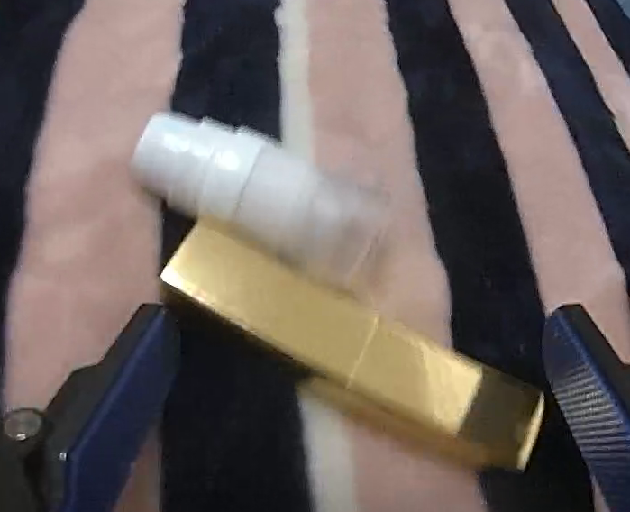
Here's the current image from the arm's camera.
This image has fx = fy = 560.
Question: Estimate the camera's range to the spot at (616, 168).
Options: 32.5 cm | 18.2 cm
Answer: 18.2 cm

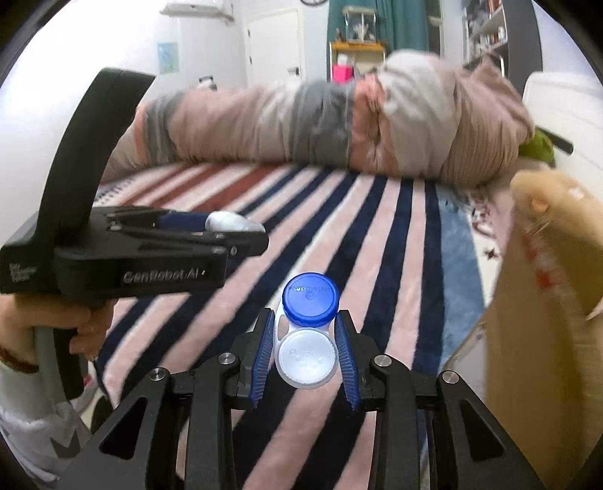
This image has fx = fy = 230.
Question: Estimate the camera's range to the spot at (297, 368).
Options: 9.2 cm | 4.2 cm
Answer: 9.2 cm

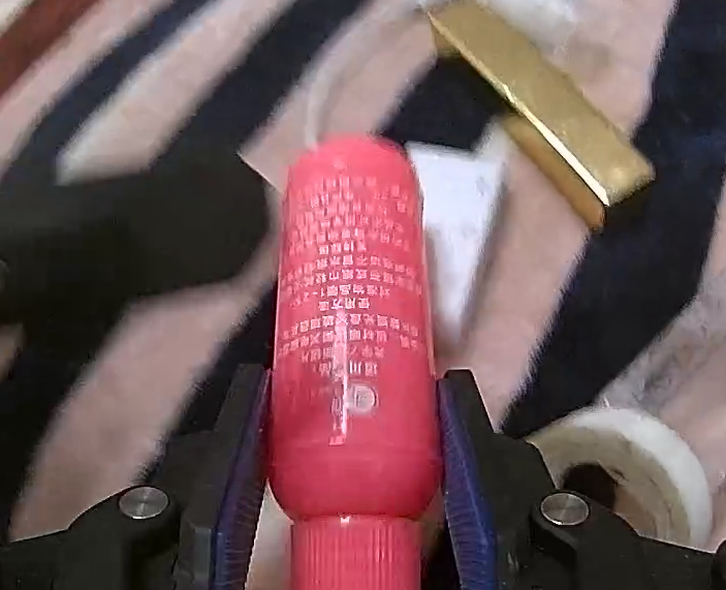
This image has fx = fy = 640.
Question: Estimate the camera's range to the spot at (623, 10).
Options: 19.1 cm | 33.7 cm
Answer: 19.1 cm

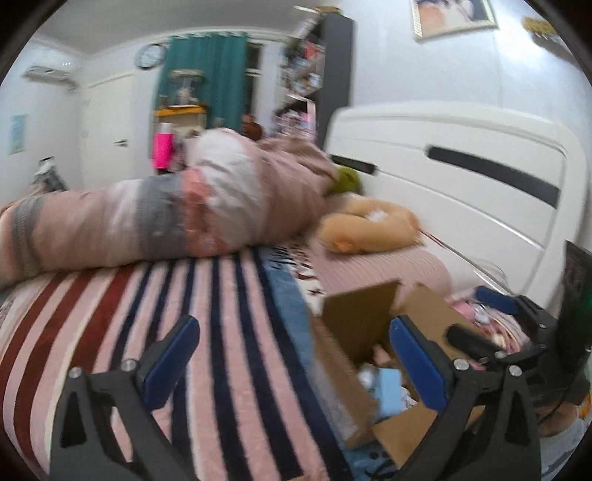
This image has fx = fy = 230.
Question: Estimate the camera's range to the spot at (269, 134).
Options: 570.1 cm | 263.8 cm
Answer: 263.8 cm

